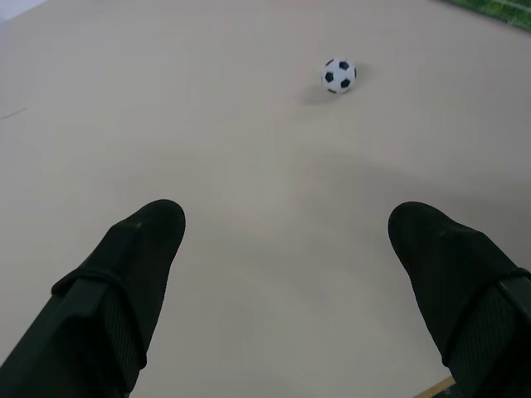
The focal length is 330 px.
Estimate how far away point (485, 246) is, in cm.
7.0
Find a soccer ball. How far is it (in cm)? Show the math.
Position in the image: (339, 75)
Opposite edges: (321, 75), (356, 75)
Size in pixels = 356 - 321 = 35 px
Physical size ≈ 2.5 cm
Distance from the camera = focal length · physical size / size in pixels = 330 · 2.5 / 35 = 23.6 cm
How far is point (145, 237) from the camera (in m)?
0.076
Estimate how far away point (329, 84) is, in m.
0.244
